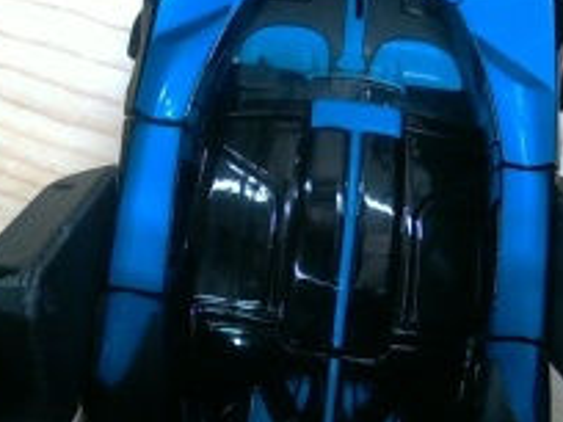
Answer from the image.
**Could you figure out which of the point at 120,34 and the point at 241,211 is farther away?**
The point at 120,34.

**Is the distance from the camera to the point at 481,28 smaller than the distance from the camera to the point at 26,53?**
Yes.

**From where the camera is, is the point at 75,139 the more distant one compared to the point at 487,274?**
Yes.

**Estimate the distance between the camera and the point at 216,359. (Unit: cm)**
8.0 centimeters.

